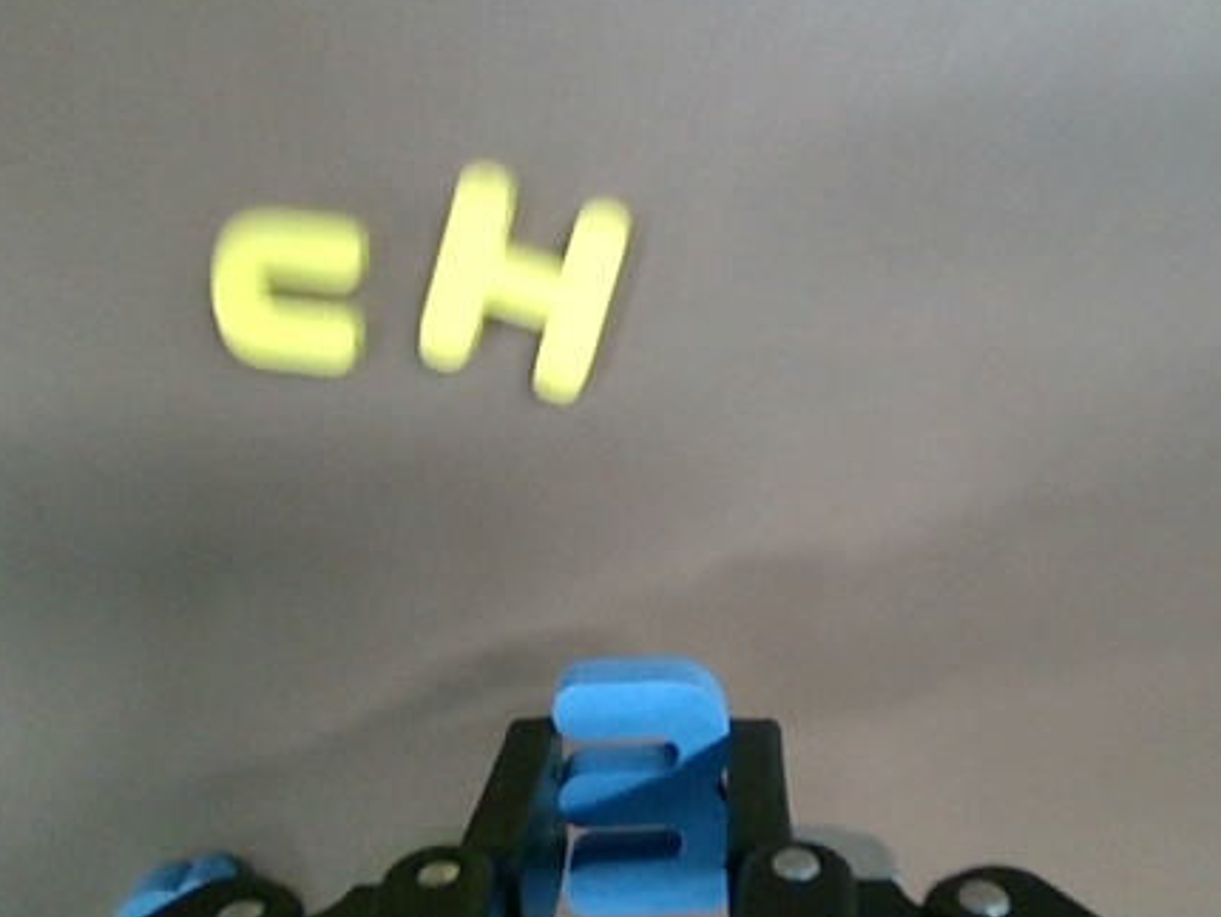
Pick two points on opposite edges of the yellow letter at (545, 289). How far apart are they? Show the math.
True size: about 3.0 cm
Edges: (439, 259), (608, 308)
Size in the image = sqrt((608 - 439)^2 + (308 - 259)^2) = 176 px
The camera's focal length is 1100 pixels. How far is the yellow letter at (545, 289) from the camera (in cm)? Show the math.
Distance from the camera = focal length * true size / size in the image = 1100 * 3.0 / 176 = 18.8 cm
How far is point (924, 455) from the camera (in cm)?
20.6
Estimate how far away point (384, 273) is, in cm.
19.3
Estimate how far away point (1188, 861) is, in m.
0.227
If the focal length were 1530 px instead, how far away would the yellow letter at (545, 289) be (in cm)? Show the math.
Distance from the camera = focal length * true size / size in the image = 1530 * 3.0 / 176 = 26.1 cm
